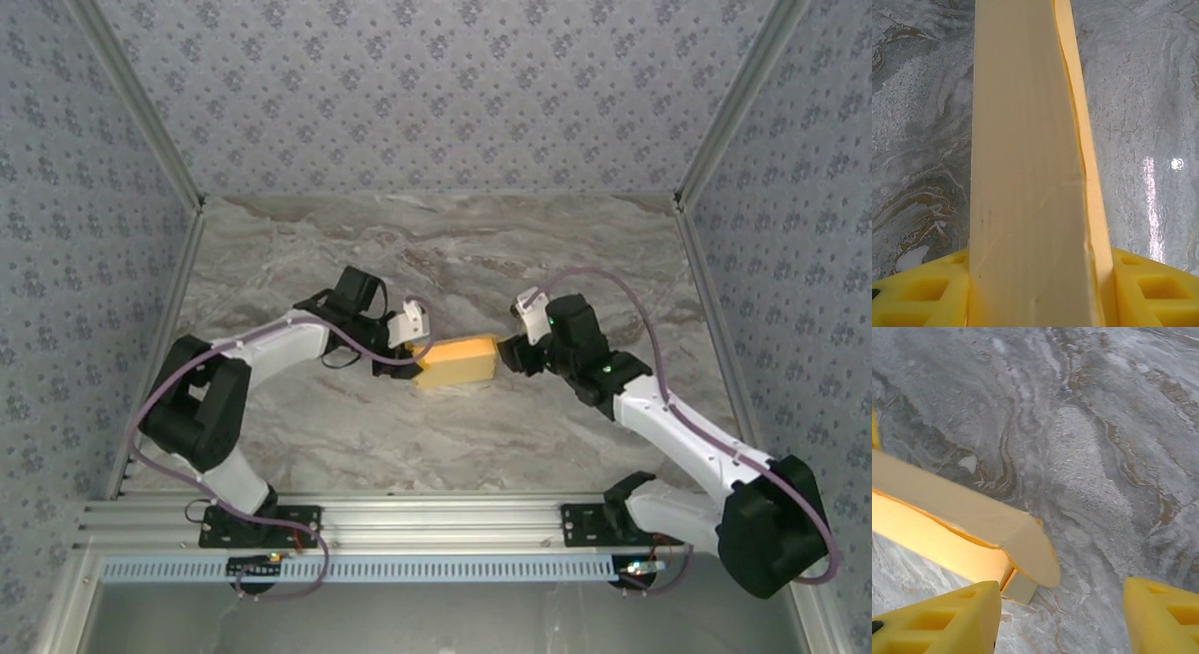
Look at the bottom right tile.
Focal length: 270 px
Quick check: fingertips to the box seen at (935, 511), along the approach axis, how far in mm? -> 39 millimeters
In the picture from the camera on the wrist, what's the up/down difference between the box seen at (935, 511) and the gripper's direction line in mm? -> 10 millimeters up
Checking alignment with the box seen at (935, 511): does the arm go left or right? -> left
